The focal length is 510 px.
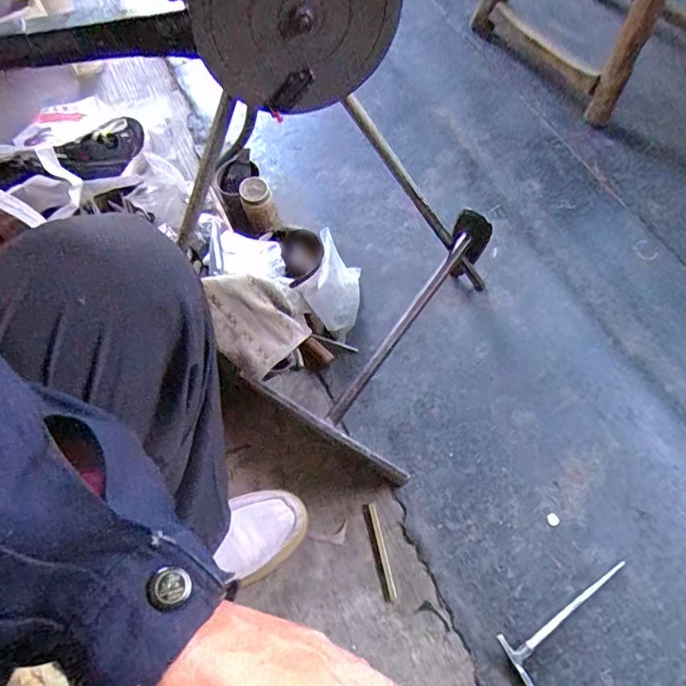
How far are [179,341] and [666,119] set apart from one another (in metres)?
0.932

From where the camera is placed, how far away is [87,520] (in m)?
0.227

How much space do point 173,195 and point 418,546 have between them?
58.1cm

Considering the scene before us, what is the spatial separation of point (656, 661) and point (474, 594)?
214mm

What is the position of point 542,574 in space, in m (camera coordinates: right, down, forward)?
(0.243, 0.283, 0.621)

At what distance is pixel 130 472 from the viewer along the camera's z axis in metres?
0.261

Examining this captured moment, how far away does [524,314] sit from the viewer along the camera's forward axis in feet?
2.519

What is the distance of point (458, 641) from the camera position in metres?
0.595

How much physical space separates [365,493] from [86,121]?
795mm

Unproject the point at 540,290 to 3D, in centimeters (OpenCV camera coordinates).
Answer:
(30.6, -8.2, 78.6)

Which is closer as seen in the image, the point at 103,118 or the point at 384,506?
the point at 384,506

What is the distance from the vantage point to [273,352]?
24.86 inches

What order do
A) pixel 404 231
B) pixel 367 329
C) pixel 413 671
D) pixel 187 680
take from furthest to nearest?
pixel 404 231
pixel 367 329
pixel 413 671
pixel 187 680

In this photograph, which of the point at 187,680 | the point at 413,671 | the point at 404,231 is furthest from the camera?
the point at 404,231

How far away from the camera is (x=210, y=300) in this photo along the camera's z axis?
0.596 m

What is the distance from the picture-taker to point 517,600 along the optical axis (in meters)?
0.609

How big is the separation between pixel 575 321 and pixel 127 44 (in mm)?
665

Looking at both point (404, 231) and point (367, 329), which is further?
point (404, 231)

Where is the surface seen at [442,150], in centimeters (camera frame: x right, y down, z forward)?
(17.5, -34.2, 90.0)

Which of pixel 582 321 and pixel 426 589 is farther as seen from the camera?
pixel 582 321

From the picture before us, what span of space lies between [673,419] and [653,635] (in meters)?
0.275

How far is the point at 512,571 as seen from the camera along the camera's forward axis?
0.622 metres

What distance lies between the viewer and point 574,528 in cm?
64.3
